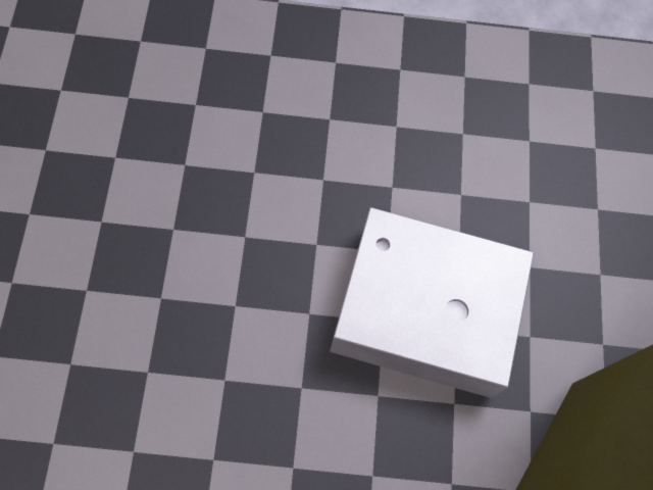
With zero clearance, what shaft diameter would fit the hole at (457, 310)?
Roughly 1 cm.
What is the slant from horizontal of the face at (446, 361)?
Roughly 1°.
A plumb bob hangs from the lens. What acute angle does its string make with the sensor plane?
Roughly 69°.
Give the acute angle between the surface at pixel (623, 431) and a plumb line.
Roughly 0°.
